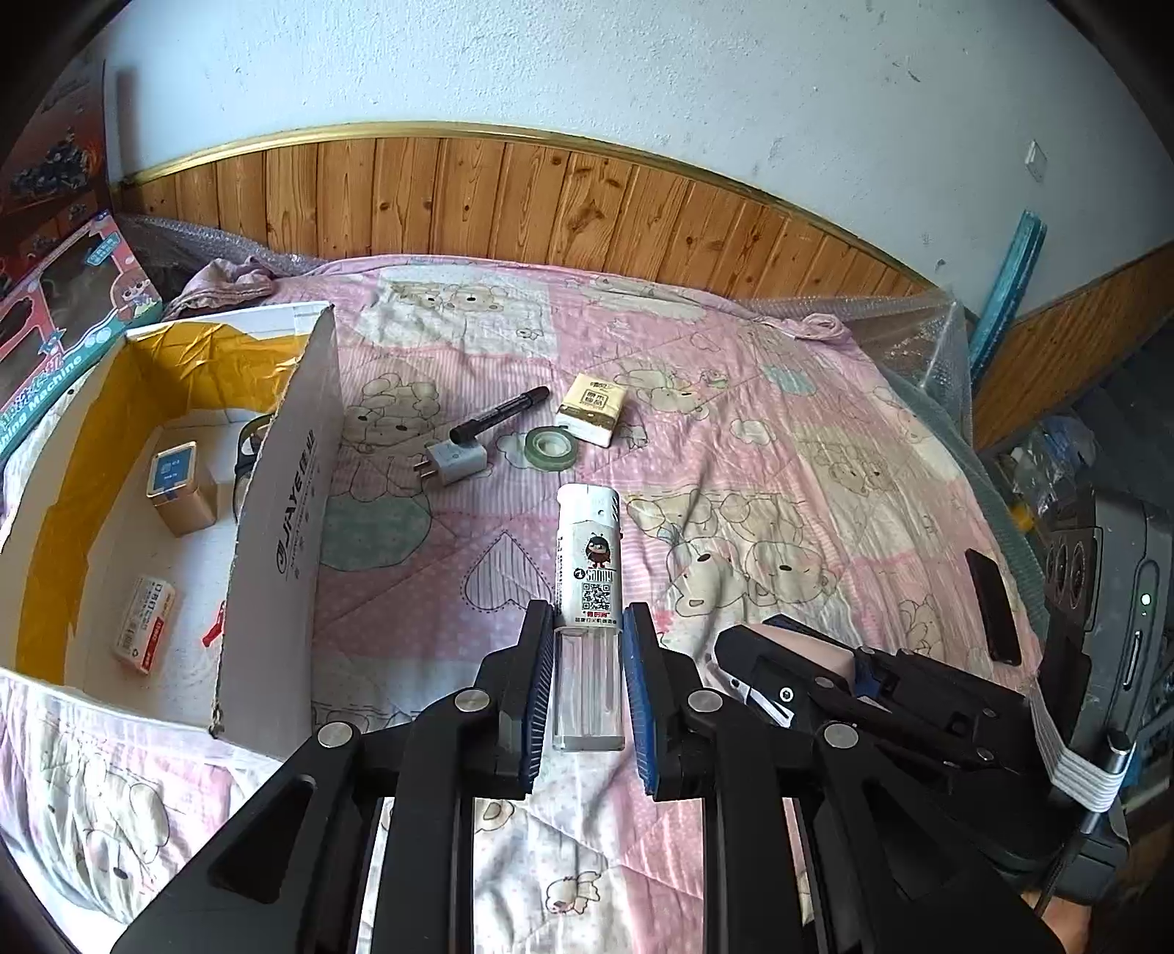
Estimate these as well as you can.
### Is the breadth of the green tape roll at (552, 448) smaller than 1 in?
no

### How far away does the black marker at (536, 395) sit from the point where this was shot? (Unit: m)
I'd estimate 0.428 m.

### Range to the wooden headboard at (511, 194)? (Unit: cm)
Approximately 53.3 cm.

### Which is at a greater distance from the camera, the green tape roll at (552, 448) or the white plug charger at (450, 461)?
That's the green tape roll.

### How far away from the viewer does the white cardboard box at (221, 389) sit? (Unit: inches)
Close to 11.8 in.

